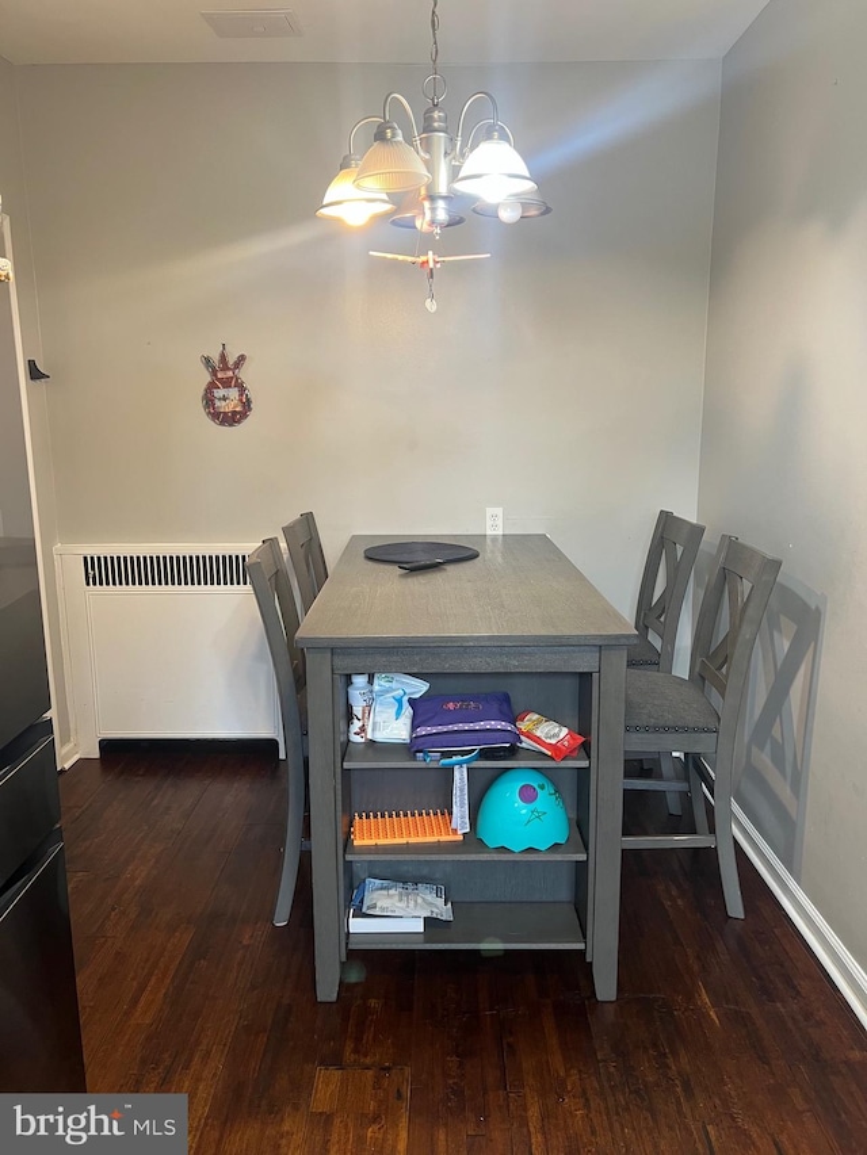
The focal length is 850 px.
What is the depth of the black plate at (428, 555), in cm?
280.9
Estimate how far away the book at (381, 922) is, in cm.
196.2
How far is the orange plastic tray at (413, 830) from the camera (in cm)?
195.3
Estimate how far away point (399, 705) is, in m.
1.924
